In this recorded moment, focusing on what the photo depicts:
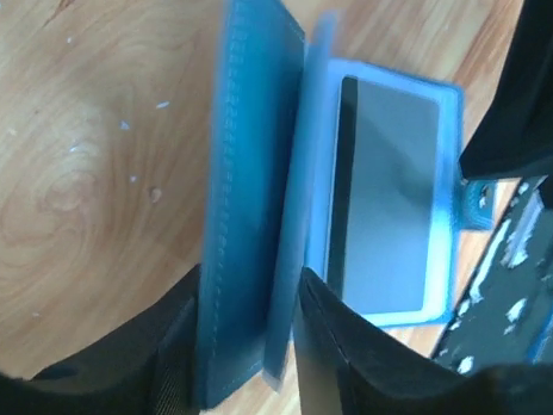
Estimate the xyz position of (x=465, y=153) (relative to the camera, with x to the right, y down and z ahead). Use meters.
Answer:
(0.069, -0.020, 0.191)

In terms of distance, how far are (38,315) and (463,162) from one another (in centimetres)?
15.1

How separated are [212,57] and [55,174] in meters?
0.063

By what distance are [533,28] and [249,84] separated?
3.64 inches

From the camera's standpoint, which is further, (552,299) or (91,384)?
(552,299)

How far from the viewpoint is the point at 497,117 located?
0.575 feet

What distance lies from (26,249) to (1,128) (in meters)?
0.034

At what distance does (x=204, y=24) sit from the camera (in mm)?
166

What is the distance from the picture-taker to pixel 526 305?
0.886 ft

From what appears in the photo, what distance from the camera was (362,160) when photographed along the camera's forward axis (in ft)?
0.616

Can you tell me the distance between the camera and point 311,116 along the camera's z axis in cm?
15.0

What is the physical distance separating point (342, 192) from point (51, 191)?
0.314ft

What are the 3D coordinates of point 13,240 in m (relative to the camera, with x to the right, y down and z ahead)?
(-0.072, 0.009, 0.137)

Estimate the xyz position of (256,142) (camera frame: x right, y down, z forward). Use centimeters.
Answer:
(-0.5, -1.6, 12.8)

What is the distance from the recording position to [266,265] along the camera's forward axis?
139mm

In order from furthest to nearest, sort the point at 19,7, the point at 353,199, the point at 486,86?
the point at 486,86, the point at 353,199, the point at 19,7

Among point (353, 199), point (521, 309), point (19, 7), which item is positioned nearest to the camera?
point (19, 7)

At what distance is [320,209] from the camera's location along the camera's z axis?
6.99 inches

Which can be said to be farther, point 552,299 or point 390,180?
point 552,299

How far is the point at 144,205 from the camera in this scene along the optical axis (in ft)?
0.515

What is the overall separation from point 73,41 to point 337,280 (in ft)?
0.377

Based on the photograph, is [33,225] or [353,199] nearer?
[33,225]

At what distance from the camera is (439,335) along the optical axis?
234 millimetres
